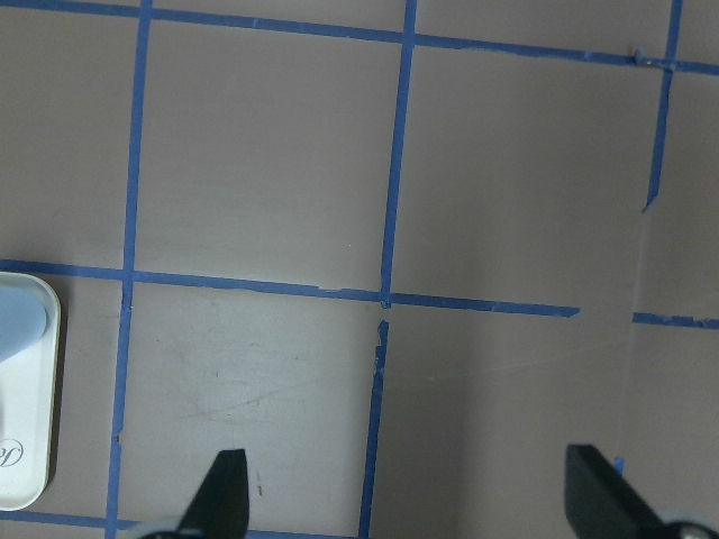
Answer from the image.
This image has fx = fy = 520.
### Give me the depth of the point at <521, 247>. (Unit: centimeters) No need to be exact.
49 centimeters

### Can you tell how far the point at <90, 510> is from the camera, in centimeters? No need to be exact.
50 centimeters

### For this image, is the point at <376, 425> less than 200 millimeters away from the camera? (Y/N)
N

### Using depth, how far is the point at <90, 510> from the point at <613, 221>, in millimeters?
570 millimeters

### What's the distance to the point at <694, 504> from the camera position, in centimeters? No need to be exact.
51 centimeters

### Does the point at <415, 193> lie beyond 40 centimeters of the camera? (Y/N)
Y

